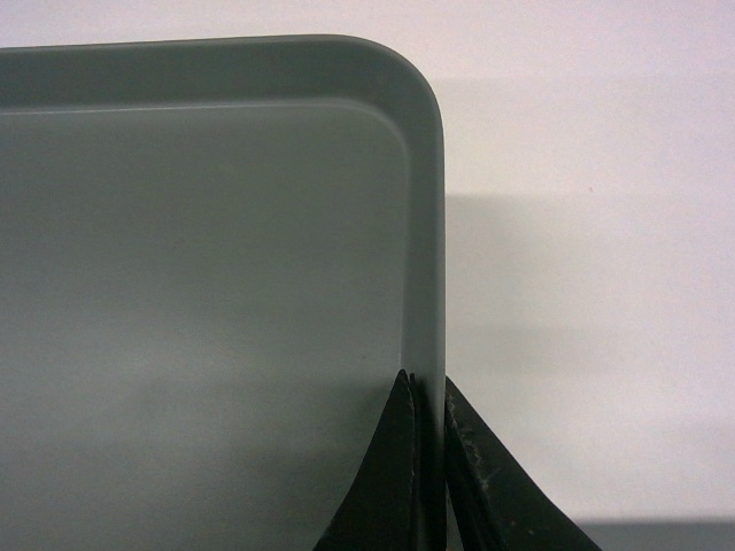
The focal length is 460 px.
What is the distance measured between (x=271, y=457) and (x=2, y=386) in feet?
0.235

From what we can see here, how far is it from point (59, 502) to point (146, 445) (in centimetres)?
2.2

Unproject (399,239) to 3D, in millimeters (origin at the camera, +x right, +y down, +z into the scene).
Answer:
(6, -12, 123)

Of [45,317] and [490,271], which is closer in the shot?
[45,317]

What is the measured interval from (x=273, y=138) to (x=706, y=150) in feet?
0.688

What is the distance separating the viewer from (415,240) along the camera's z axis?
119mm

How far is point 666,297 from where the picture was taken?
0.190 meters

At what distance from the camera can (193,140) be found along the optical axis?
0.454 ft

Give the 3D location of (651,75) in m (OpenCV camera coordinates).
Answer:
(0.146, -0.111, 0.241)

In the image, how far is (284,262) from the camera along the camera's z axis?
0.119 m

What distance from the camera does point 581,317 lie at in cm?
19.0

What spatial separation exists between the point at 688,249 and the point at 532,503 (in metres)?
0.182

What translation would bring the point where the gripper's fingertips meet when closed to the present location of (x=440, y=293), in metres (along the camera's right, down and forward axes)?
(0.006, -0.021, 0.003)

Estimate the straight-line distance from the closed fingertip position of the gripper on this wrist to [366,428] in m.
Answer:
0.015

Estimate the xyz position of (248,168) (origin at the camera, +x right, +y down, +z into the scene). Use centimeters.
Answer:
(-3.7, -3.4, 13.3)

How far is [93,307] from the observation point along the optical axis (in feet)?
0.388

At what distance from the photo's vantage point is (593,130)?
0.755 feet

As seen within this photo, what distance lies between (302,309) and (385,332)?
0.021m

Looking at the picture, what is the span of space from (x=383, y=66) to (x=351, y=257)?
54 millimetres

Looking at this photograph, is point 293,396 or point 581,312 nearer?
point 293,396

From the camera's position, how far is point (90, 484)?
0.103 m

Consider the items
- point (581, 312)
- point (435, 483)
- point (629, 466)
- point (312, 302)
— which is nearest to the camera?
point (435, 483)

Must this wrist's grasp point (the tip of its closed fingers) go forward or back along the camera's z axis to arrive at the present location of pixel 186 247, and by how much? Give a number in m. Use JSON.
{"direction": "forward", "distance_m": 0.021}

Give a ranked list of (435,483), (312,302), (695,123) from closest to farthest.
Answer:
1. (435,483)
2. (312,302)
3. (695,123)

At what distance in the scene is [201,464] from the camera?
0.102 metres

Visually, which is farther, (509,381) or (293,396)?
(509,381)

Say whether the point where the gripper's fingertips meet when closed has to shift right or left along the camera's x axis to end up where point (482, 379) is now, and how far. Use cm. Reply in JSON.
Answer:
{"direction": "right", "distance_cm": 3.3}
